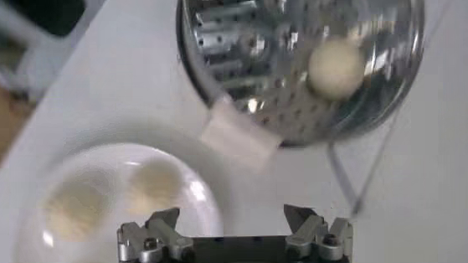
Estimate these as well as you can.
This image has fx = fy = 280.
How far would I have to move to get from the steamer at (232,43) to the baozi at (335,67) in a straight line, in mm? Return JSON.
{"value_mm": 133}
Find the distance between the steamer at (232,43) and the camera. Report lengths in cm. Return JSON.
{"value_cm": 35.4}
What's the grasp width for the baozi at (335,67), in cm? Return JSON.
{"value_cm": 6.7}
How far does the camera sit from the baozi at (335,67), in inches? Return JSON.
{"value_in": 13.5}
